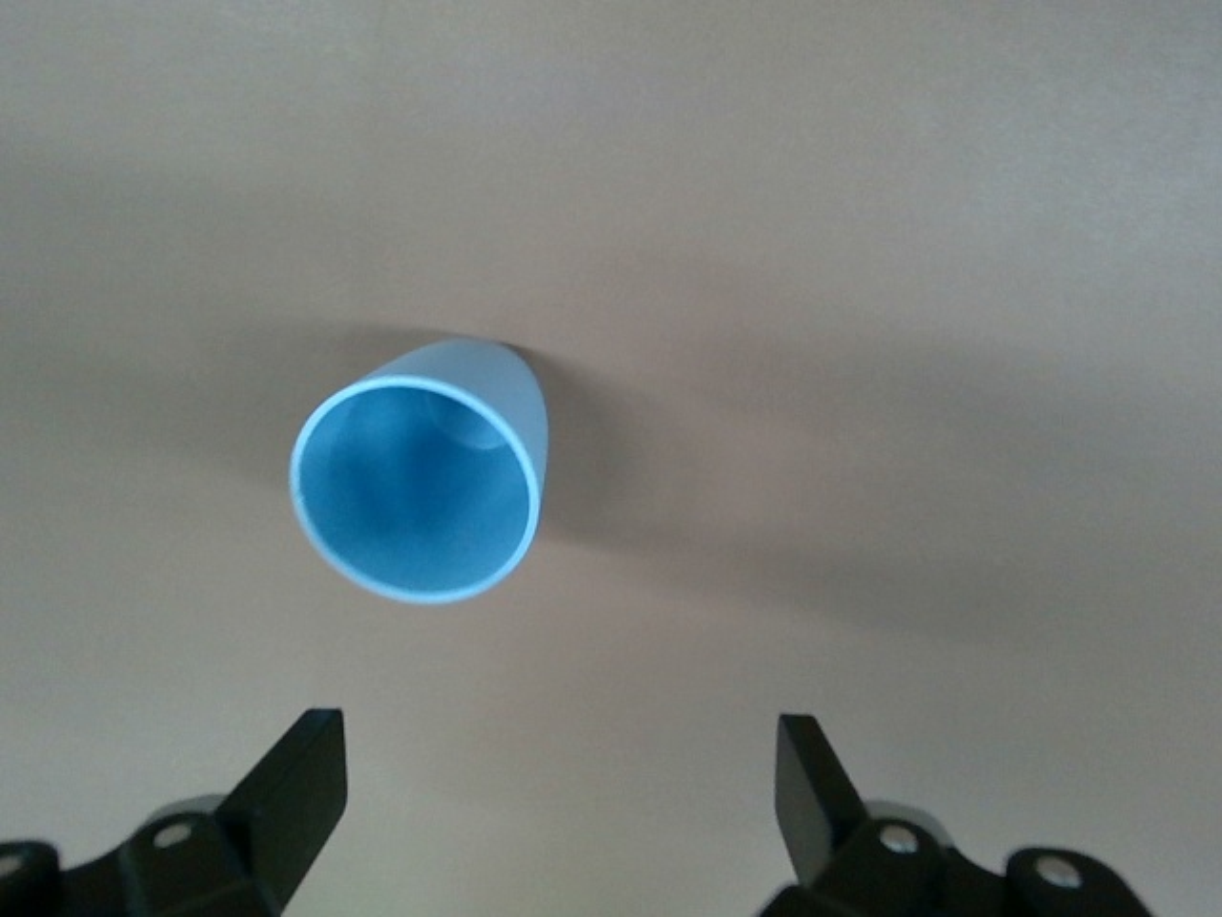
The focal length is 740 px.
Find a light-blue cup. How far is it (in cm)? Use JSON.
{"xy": [417, 467], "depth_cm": 31.4}
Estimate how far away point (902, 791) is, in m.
0.405
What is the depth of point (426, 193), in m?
0.295
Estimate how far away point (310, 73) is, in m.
0.279
